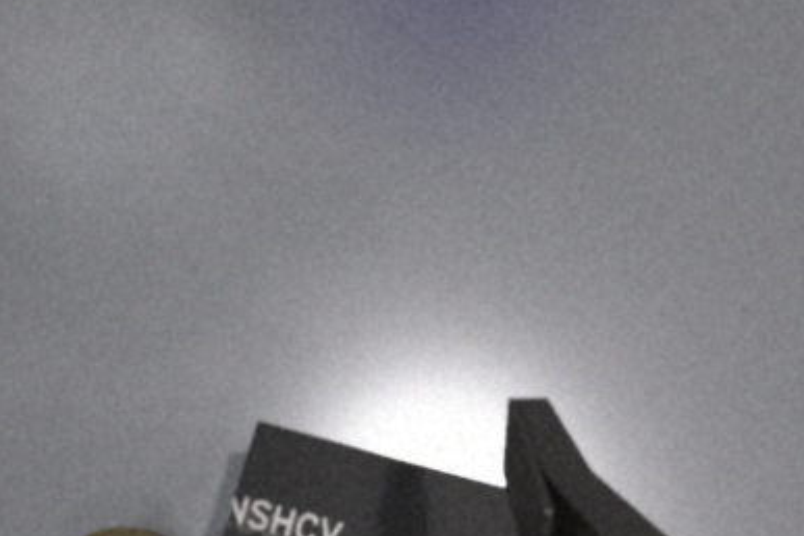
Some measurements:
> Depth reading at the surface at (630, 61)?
28.6 centimeters
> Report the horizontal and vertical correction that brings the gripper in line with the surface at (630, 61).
Right 12.2 centimeters, up 4.5 centimeters
